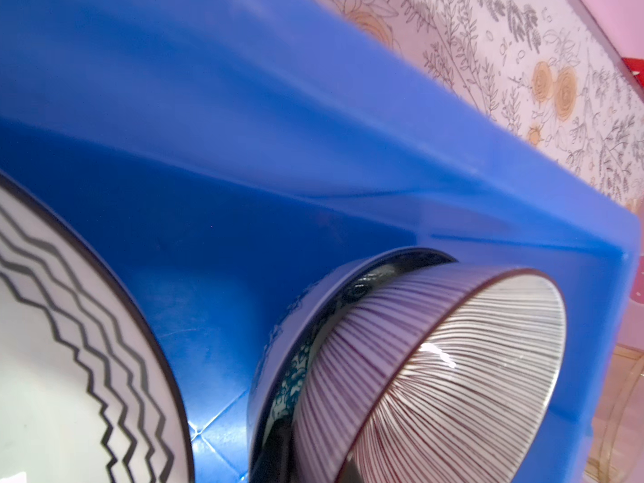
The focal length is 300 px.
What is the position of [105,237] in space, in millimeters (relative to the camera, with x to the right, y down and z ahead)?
(-78, -1, 105)

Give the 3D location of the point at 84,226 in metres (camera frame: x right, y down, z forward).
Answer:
(-0.083, -0.005, 0.102)

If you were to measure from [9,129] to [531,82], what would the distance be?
30.8cm

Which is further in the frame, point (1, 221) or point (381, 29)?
point (381, 29)

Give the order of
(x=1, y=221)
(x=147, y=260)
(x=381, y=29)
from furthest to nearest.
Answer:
(x=381, y=29)
(x=147, y=260)
(x=1, y=221)

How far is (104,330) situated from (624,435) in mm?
292

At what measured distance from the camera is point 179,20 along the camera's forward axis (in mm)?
33

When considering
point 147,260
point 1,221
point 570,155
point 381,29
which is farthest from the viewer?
point 570,155

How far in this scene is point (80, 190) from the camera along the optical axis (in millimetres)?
100

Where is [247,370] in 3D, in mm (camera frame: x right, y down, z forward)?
(-36, 59, 141)

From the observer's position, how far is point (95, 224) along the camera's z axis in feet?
0.338

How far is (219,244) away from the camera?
127 millimetres

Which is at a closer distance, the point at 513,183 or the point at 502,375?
the point at 513,183

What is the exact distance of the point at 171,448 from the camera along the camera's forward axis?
0.080 meters

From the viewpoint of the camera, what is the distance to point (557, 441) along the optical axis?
4.84 inches

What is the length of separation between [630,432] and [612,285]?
0.528ft

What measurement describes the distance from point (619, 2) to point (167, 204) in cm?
42.1

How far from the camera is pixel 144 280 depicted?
0.113 metres

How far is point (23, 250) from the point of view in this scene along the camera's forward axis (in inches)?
2.55

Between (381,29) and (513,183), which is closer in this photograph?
(513,183)

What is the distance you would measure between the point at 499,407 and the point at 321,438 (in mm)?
97

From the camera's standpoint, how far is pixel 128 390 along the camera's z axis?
0.081 metres

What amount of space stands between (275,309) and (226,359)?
0.101ft
